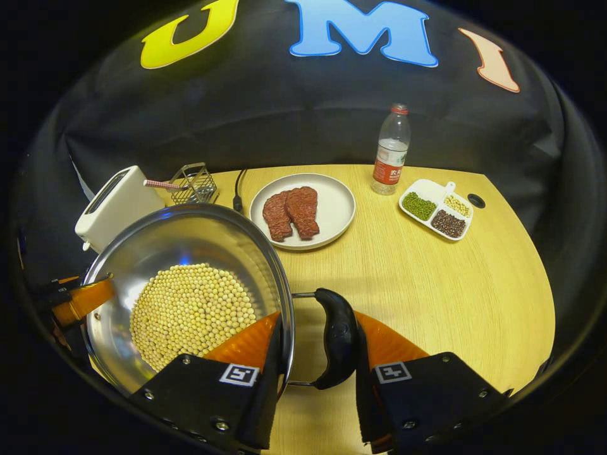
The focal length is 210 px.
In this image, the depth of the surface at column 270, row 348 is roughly 8.5 centimetres.
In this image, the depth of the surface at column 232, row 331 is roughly 16.2 centimetres.
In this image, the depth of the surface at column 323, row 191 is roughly 44.0 centimetres.
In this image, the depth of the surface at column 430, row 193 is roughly 39.4 centimetres.
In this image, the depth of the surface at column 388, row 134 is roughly 32.2 centimetres.
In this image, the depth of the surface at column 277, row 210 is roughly 39.8 centimetres.
